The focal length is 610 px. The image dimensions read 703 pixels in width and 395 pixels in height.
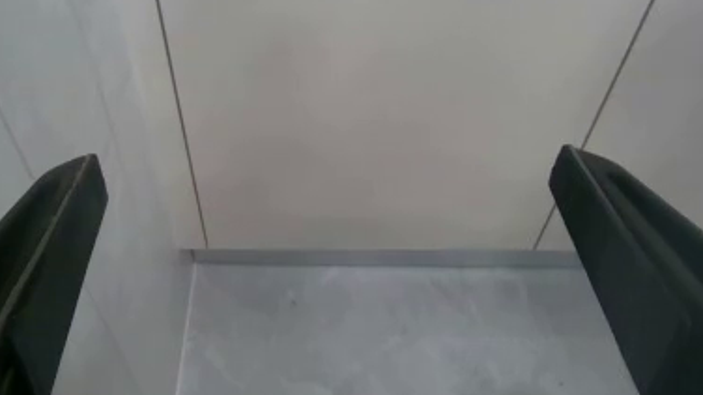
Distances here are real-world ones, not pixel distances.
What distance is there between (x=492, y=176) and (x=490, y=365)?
0.783ft

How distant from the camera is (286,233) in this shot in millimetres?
706

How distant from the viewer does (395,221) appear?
2.312 ft

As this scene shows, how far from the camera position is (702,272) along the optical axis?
0.095 m

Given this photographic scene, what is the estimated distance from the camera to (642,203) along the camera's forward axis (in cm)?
10.9

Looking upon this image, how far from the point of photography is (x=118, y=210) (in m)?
0.467

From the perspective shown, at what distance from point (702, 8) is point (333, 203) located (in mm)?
370

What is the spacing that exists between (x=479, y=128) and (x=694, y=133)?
0.216m

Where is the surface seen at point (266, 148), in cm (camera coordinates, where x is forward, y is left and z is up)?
(59.7, 8.5, 4.8)

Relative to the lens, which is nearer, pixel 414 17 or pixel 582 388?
pixel 414 17

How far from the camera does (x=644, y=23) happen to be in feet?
1.685

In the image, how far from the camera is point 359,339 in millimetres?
752

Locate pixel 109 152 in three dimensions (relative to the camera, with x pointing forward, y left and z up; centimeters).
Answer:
(43.7, 18.0, 3.3)

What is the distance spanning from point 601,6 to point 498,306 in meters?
0.412

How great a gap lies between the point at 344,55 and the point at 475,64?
4.43 inches

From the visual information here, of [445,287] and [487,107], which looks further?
[445,287]

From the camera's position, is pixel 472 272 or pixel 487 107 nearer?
pixel 487 107

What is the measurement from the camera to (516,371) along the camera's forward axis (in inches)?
29.22

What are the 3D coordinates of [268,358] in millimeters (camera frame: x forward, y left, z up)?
(727, 102, -193)

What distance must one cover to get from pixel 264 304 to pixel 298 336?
0.197 ft

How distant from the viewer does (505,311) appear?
0.789 meters
